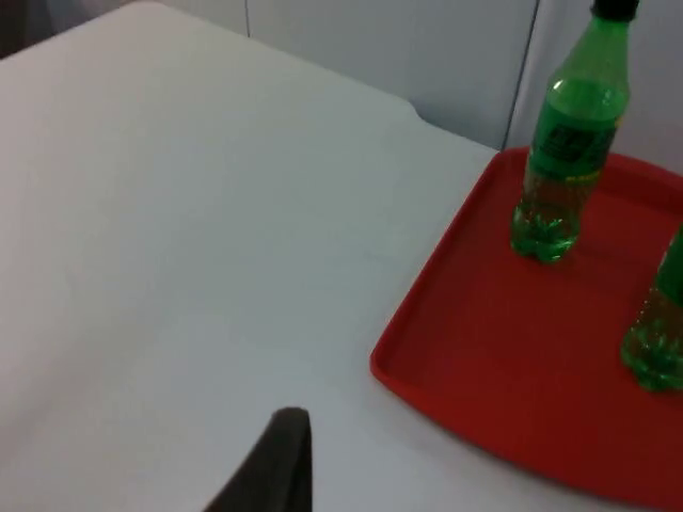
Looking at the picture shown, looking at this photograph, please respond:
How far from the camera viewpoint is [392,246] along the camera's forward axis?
625mm

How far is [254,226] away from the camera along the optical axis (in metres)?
0.643

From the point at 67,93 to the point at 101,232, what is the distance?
277mm

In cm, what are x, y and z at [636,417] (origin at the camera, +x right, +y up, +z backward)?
(22.1, -10.7, -48.9)

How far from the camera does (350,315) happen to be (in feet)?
1.846

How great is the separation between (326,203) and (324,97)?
0.685 feet

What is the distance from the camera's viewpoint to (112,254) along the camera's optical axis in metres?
0.614

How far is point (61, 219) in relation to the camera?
0.648m

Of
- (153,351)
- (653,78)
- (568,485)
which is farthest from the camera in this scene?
(653,78)

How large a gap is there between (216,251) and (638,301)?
1.260 ft

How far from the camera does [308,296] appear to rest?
0.578 m

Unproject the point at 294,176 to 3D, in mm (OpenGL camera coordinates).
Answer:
(-50, 106, -702)

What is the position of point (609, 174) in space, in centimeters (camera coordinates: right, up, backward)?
(27.3, 10.2, -66.6)

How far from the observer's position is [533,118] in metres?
0.717

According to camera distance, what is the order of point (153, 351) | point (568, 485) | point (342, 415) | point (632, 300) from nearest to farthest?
point (568, 485), point (342, 415), point (153, 351), point (632, 300)

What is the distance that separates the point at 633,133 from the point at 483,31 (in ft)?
0.611

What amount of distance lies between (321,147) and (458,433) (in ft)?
1.297

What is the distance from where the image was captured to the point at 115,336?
0.545 m

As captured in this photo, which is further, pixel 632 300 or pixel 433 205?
pixel 433 205

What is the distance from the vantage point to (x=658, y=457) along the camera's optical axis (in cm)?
46.7

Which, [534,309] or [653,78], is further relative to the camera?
[653,78]

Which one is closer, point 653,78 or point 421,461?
point 421,461

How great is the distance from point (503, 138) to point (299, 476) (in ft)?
2.351
